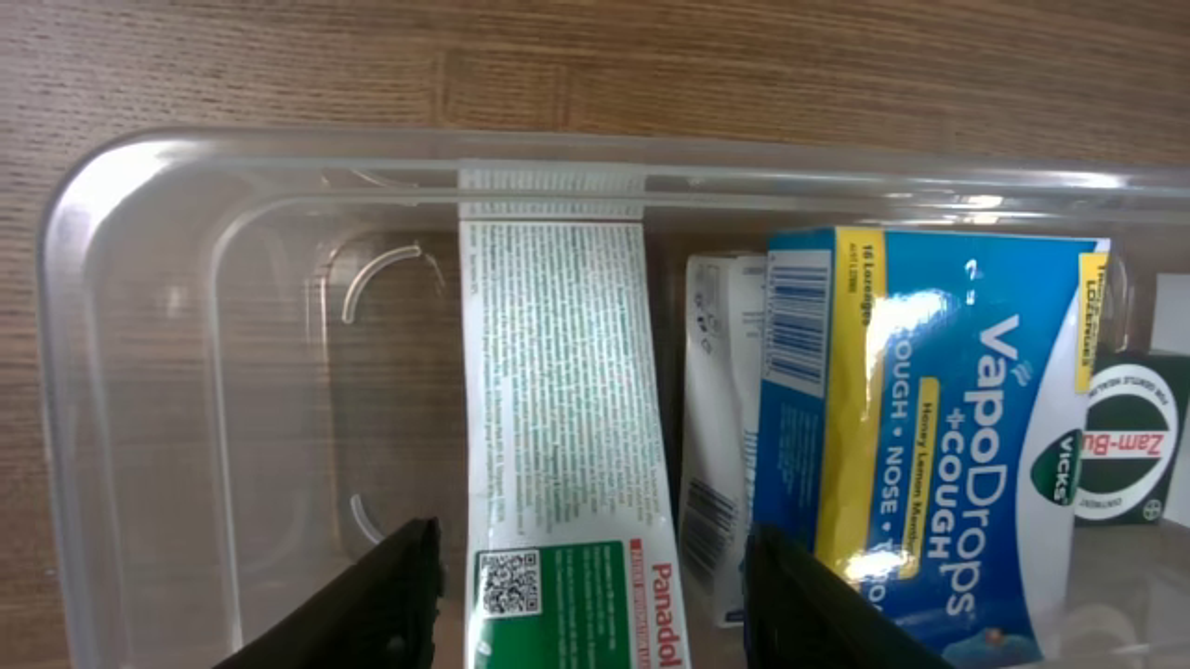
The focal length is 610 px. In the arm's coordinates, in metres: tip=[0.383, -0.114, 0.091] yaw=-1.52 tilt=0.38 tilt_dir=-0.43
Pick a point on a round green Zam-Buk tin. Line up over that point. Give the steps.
Round green Zam-Buk tin: at (1131, 456)
Going straight down, the gripper lands at: (536, 402)
Error right in the image ≈ 0.204 m
Error up in the image ≈ -0.020 m
Image right, in the arm's axes = (cos(yaw), sin(yaw)) = (cos(-1.52), sin(-1.52)) = (0.051, -0.999)
Image up, in the arm's axes = (-sin(yaw), cos(yaw)) = (0.999, 0.051)
Move = error right × image right + error up × image up = 0.204 × (0.051, -0.999) + (-0.020) × (0.999, 0.051) = (-0.010, -0.205) m
New position = tip + move = (0.383, -0.114) + (-0.010, -0.205) = (0.373, -0.319) m
Length of the move = √((-0.010)² + (-0.205)²) = 0.205 m
Lined up to begin with (within 0.02 m)? 0.205 ≥ 0.02, so no
